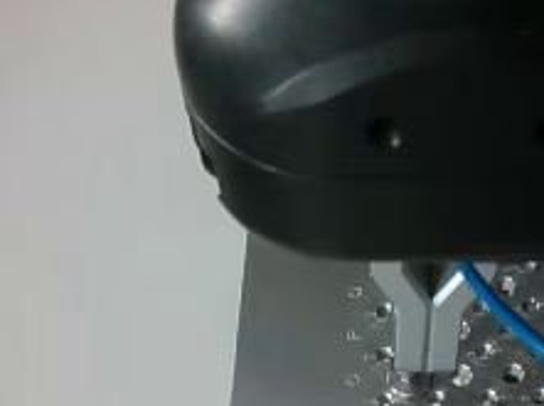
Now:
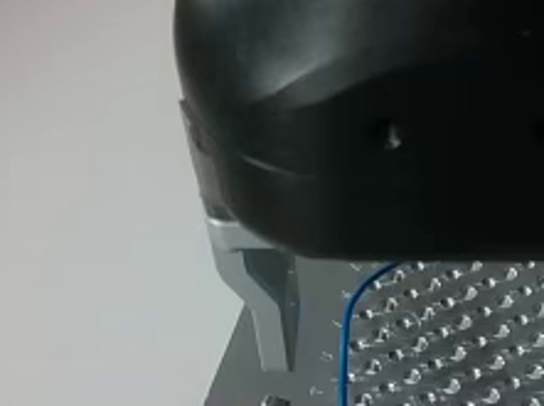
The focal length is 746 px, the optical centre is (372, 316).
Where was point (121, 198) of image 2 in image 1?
[102, 58]
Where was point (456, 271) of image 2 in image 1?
hidden
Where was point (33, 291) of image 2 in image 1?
[46, 168]
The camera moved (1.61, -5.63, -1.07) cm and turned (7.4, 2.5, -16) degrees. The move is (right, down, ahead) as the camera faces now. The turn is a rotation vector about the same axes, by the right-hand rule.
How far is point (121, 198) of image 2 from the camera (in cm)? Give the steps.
Same point in image 1: (102, 58)
Lens distortion: small
With the camera's turn undone = (102, 58) rotated by (-7.4, -2.5, 16) degrees = (144, 92)
Parallax in y = 92 - 198 = -106 px
Pixels from centre = 92 - 316 = -224 px
Depth = (focal length × move down - pixels from centre × move ahead) / parallax = (746 × (-5.63) - (-224) × (-1.07)) / (-106) = (-4199.98 - 239.68) / (-106) = -4439.66 / (-106) = 41.9 cm
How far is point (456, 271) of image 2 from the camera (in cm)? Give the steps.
Same point in image 1: hidden, so can't triangulate
Estimated depth ≈ 41.2 cm
